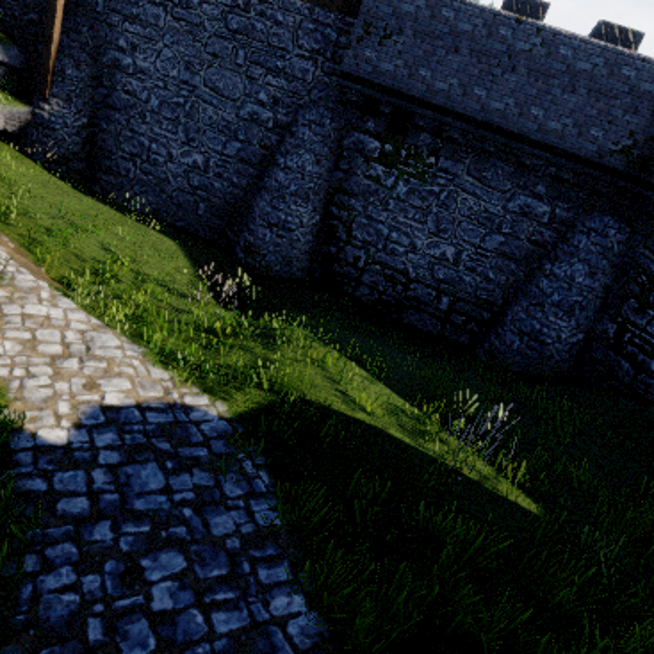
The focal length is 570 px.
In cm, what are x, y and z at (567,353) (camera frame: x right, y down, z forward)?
(630, 61, 1564)

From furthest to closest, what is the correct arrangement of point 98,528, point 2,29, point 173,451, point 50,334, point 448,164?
point 2,29 > point 448,164 > point 50,334 > point 173,451 > point 98,528

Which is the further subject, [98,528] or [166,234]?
[166,234]

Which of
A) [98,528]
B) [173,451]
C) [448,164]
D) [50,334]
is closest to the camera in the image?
[98,528]

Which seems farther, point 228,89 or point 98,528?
point 228,89

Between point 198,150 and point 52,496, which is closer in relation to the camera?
point 52,496

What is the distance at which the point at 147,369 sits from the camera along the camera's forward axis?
27.2ft

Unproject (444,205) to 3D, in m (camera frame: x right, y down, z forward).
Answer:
(3.36, -3.57, 16.43)

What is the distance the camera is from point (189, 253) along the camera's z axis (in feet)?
54.4

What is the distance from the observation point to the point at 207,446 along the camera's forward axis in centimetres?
733

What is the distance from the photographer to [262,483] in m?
7.13

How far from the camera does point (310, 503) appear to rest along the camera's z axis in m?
6.82

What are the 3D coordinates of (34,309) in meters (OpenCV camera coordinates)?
(-4.47, -0.30, 8.45)

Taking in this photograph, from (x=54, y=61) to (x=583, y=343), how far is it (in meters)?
17.8

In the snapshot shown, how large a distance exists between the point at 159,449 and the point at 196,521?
108cm

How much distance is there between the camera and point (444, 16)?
14.0 metres

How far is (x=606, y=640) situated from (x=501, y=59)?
497 inches

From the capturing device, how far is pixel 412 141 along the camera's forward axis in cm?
1571

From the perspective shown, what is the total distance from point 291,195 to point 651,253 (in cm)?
948

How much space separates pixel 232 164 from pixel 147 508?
13483 mm

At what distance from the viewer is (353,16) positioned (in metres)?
14.9

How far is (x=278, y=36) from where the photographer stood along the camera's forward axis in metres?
15.7

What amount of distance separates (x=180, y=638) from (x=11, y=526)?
184cm
